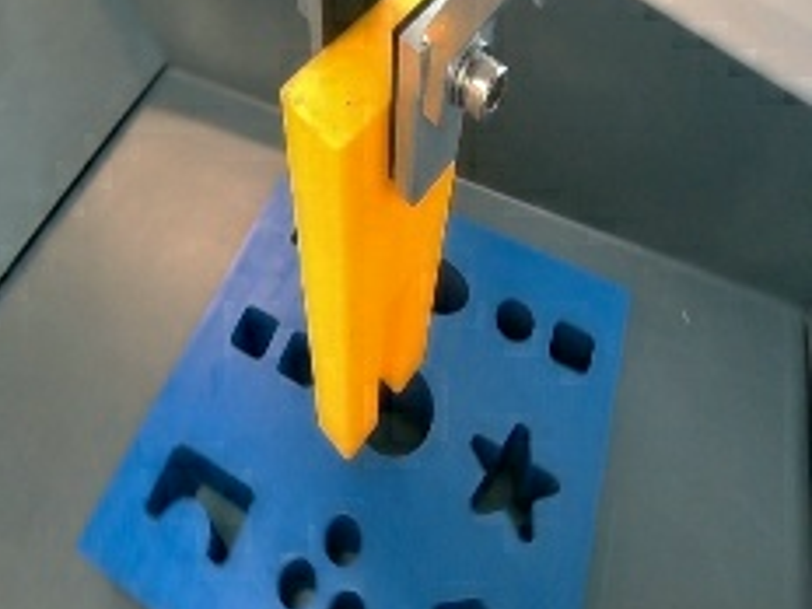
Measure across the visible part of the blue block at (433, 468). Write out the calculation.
Physical span ≈ 23.4 cm
Edge pixels: (151, 416), (595, 498)
Apparent span = √((595 - 151)² + (498 - 416)²) = 452 px
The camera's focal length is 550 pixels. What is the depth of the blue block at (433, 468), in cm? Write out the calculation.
Depth = focal length · physical span / apparent span = 550 · 23.4 / 452 = 28.5 cm
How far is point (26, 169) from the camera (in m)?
0.42
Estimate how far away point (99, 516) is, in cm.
27.5
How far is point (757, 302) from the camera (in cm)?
37.3
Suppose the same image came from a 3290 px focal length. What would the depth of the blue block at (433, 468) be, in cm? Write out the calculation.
Depth = focal length · physical span / apparent span = 3290 · 23.4 / 452 = 170.3 cm
